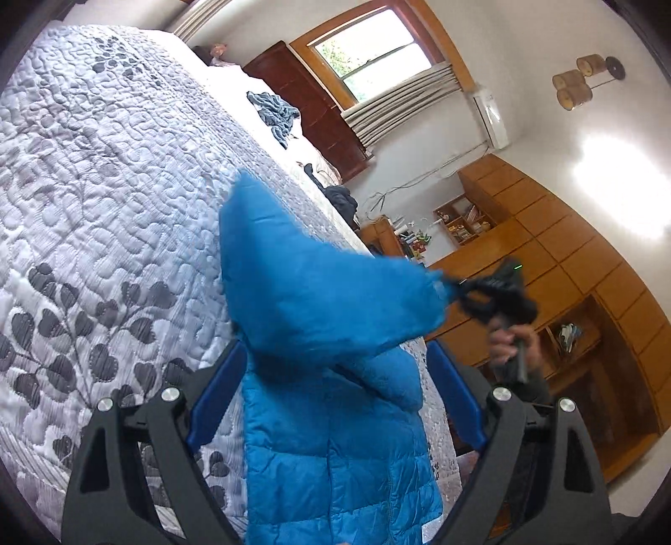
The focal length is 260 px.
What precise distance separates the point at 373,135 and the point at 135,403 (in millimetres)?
3119

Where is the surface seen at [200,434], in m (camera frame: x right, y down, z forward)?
(-0.045, 0.052, 0.063)

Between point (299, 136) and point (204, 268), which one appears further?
point (299, 136)

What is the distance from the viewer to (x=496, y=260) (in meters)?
1.957

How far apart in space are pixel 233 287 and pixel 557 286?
2141mm

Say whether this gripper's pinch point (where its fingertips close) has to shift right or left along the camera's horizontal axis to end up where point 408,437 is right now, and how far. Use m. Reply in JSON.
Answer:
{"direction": "right", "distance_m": 0.123}

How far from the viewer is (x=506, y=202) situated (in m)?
2.244

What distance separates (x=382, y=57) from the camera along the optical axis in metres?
2.104

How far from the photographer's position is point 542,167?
7.253 ft

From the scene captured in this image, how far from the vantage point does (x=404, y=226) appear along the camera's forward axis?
133.67 inches

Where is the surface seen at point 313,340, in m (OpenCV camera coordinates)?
(-0.018, 0.050, 0.191)

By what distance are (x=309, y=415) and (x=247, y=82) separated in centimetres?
252.8

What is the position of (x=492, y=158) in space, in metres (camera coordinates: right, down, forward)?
(2.149, -1.617, 2.806)

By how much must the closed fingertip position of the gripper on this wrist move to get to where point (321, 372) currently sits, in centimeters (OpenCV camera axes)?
(-1.7, 7.8, 15.6)

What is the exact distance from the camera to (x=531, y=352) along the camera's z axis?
349 mm

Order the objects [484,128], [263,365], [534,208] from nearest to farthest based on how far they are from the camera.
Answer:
[263,365], [534,208], [484,128]

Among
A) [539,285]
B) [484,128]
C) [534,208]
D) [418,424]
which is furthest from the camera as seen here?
[484,128]

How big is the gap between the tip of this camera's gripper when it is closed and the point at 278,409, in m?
0.125

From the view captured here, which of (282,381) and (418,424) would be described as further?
(418,424)

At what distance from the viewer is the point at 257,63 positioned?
6.255ft

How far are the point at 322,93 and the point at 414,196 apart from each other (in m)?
1.842

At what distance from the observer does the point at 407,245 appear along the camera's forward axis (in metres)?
3.324

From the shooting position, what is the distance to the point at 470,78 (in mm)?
2085

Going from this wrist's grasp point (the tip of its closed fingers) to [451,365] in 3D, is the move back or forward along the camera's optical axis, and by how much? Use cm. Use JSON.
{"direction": "back", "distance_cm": 3.6}

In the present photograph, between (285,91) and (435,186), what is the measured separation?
2306mm

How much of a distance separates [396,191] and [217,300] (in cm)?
337.4

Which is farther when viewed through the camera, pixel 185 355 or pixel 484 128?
pixel 484 128
